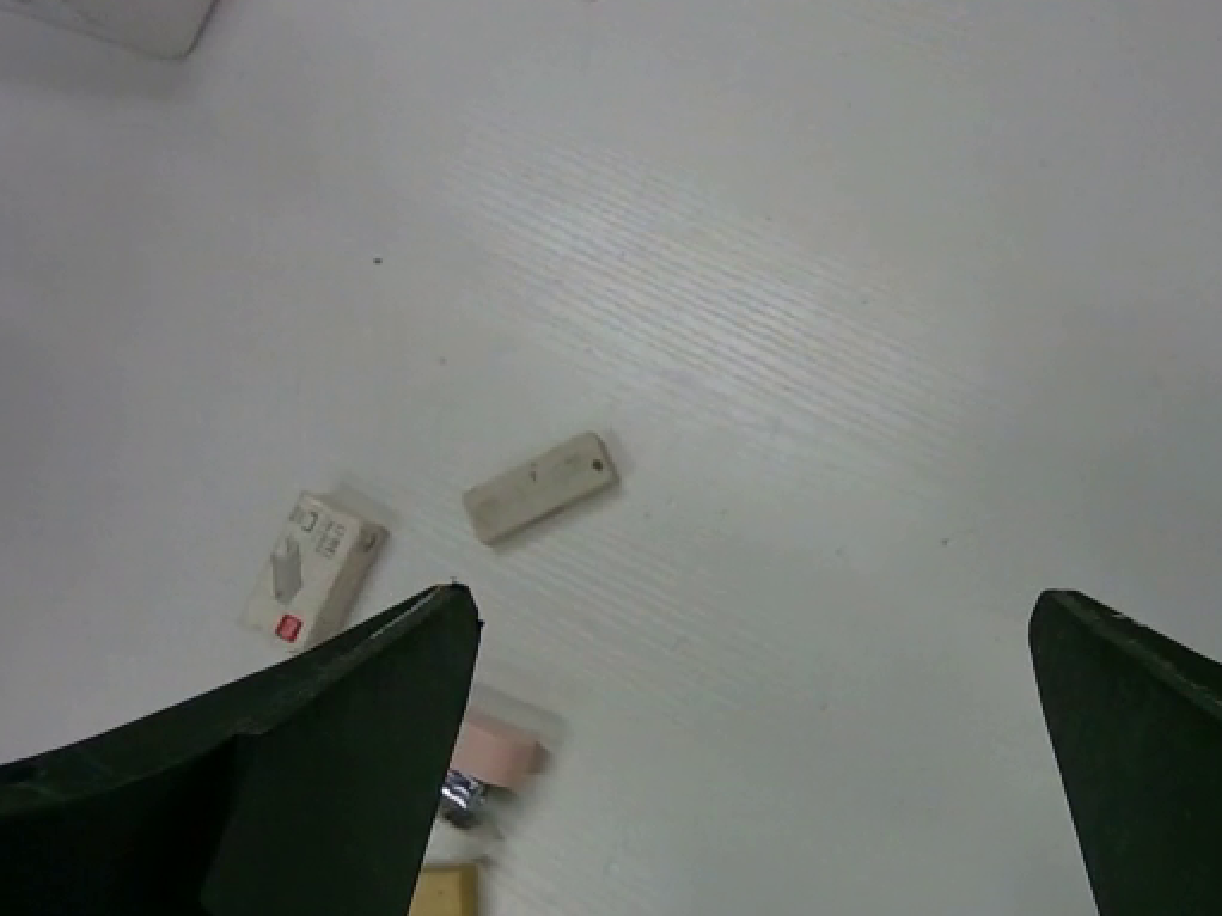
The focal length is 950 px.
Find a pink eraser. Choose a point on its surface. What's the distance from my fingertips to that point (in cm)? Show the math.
Where the fingertips would meet: at (747, 608), depth ≈ 14.9 cm
Pink eraser: at (498, 754), depth ≈ 31.0 cm
Forward = object depth − fingertip depth = 31.0 − 14.9 = 16.1 cm
Right of the fingertips ≈ -8.2 cm
Down from the fingertips ≈ 7.1 cm
Distance = √(forward² + right² + down²) = √(16.1² + (-8.2)² + 7.1²) = 19.4 cm
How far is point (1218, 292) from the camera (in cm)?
32.0
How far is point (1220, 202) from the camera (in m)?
0.325
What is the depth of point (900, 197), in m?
0.344
